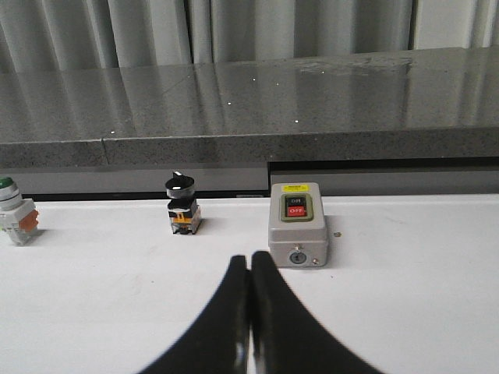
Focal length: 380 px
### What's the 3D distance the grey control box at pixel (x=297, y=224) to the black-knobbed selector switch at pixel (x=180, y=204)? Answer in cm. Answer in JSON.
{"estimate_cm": 14.6}

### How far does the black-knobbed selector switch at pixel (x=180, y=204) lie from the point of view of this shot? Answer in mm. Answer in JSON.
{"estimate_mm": 451}

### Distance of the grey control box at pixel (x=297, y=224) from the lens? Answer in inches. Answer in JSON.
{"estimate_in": 15.1}

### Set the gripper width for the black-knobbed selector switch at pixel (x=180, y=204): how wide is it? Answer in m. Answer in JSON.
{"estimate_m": 0.033}

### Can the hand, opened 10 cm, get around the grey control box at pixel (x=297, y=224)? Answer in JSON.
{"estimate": true}

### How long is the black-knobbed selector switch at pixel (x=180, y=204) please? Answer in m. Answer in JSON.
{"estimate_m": 0.077}

